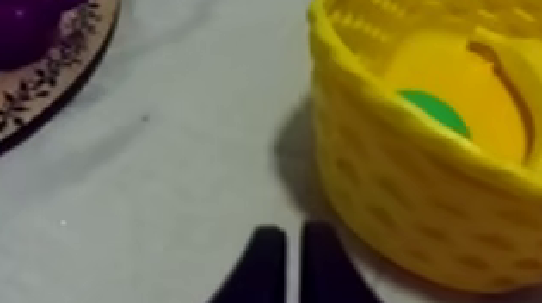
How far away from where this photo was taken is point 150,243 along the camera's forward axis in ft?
1.00

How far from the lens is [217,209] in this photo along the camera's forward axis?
1.057 ft

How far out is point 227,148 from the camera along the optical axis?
34.8cm

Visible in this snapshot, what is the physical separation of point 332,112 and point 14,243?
15.7cm

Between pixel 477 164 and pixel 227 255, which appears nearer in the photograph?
pixel 477 164

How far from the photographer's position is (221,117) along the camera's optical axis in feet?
1.18

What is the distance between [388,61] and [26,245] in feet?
0.75

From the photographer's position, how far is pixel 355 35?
0.34 meters

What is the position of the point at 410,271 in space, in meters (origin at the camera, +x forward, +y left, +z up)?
(0.314, -0.066, -0.058)

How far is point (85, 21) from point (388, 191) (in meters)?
0.21

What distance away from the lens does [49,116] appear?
0.34 metres

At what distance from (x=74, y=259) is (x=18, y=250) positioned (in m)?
0.03

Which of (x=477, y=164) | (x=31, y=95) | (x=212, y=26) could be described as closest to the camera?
(x=477, y=164)

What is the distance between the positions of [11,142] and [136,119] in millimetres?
68

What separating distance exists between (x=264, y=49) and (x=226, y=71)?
32 mm

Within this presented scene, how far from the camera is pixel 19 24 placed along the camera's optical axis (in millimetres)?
334

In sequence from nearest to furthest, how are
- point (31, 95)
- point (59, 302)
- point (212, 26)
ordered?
point (59, 302)
point (31, 95)
point (212, 26)

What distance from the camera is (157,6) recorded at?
412mm

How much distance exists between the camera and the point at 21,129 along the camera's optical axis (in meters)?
0.32

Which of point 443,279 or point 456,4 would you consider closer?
point 443,279

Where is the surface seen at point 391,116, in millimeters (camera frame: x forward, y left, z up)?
(242, -44, 13)

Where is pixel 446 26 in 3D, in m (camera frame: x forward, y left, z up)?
(0.419, -0.114, 0.081)

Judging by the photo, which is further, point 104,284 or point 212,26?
point 212,26
